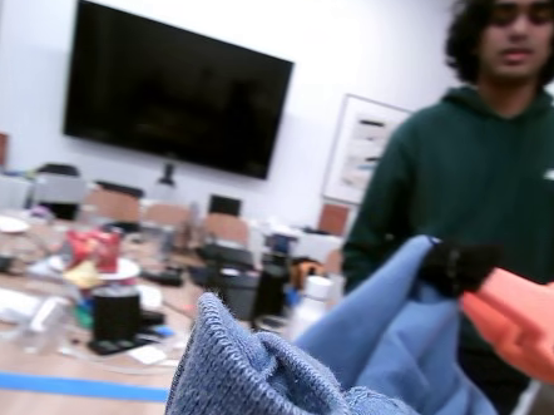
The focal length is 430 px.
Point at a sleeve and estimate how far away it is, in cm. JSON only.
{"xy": [382, 227], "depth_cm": 110.2}
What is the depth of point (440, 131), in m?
1.008
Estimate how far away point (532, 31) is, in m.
0.876
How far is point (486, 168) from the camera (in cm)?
96.5
